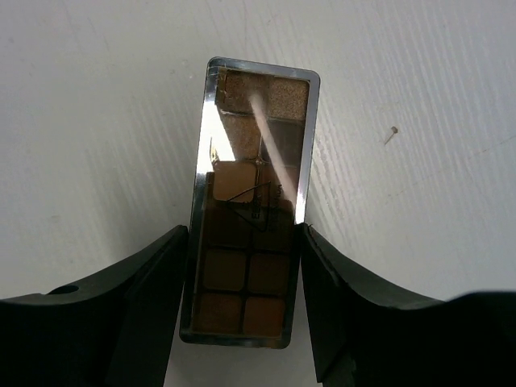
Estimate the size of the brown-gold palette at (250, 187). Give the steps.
Physical size ≈ 12.8 cm
Edges: (233, 344), (264, 65)
Size in the image = sqrt((264 - 233)^2 + (344 - 65)^2) = 281 px
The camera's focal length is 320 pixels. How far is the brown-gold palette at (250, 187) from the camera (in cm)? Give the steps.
Distance = focal length * physical size / size in the image = 320 * 12.8 / 281 = 14.6 cm
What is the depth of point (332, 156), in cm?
15.8
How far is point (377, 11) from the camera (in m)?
0.15
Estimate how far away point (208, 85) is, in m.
0.14
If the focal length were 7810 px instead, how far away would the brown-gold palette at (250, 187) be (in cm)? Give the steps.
Distance = focal length * physical size / size in the image = 7810 * 12.8 / 281 = 355.8 cm
